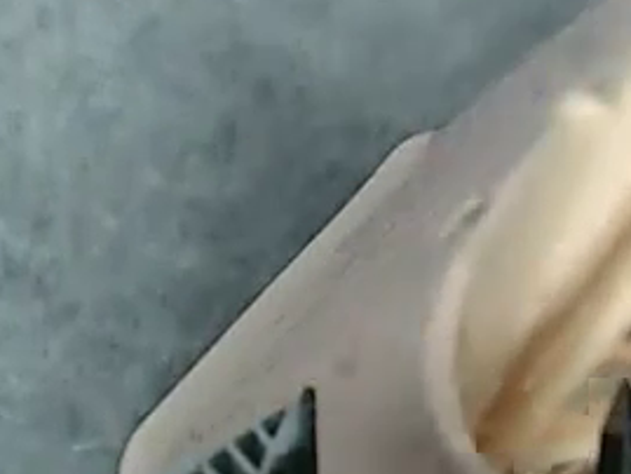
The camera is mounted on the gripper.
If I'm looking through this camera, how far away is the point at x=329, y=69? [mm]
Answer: The depth is 316 mm.
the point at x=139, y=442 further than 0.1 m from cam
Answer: Yes.
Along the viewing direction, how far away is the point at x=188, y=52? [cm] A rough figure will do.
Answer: Around 30 cm.
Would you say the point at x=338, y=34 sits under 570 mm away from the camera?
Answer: Yes.
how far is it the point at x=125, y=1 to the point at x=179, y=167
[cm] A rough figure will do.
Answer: Roughly 5 cm.
